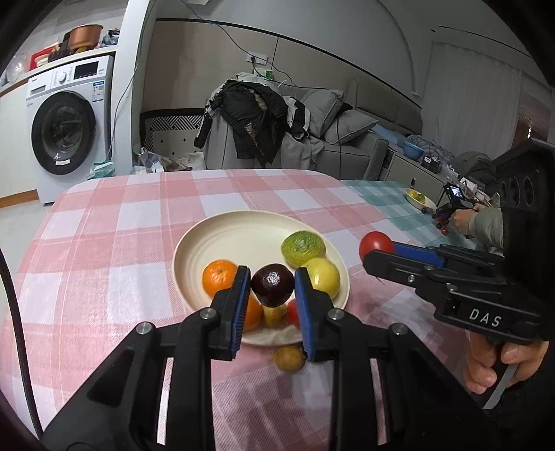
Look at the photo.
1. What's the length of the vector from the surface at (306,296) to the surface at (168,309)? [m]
They're about 0.196 m apart.
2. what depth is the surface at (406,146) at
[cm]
Looks like 141.7 cm.
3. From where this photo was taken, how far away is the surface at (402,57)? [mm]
Depth: 2377 mm.
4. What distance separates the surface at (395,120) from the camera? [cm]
It's 295.1 cm away.
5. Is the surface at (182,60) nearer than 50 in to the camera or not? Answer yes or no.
no
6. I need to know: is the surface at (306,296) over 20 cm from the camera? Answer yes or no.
no
